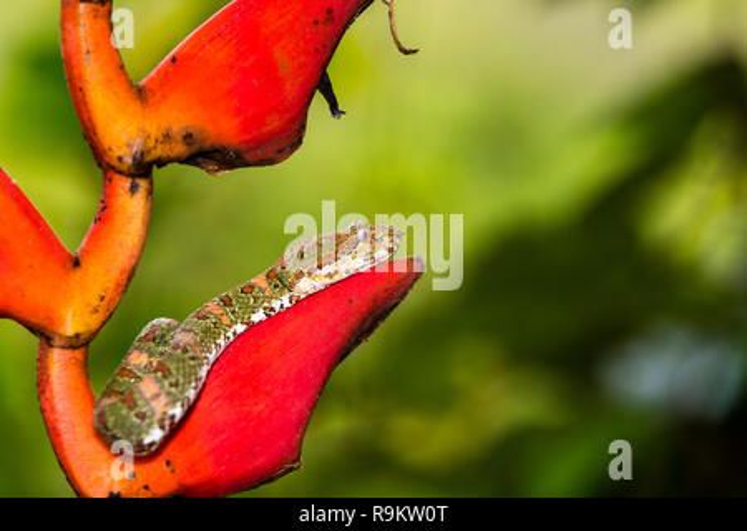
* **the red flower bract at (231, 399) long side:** 9.0cm
